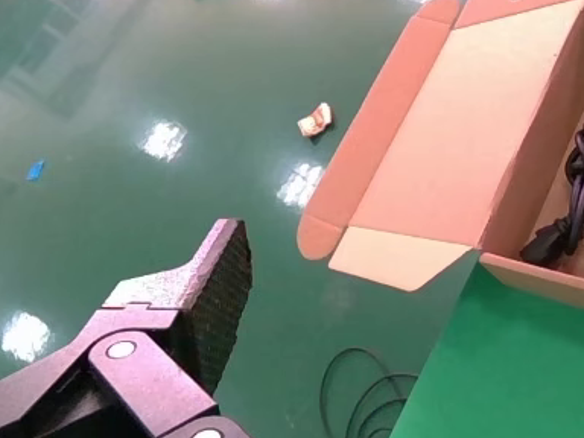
Measure how far the box located at 446,154 and the point at 298,380 are from each other. The distance is about 102 centimeters.
Which is farther out, the point at 508,306 or the point at 446,73? Farther: the point at 446,73
How much depth separates the point at 376,184 from the point at 355,409? The point at 355,409 sits 75 centimeters further back.
Estimate depth: the box located at 446,154. Roughly 53 centimeters.
Estimate the camera's range to the point at 298,380. It's about 146 centimeters away.
Where along the depth axis is the point at 530,72, counting from the camera? 50 centimeters.
Judging from the image, how far is the point at 446,73 from the point at 355,409? Close to 91 centimeters.
I want to know how far the point at 479,292 is from the camera. 48 centimeters.
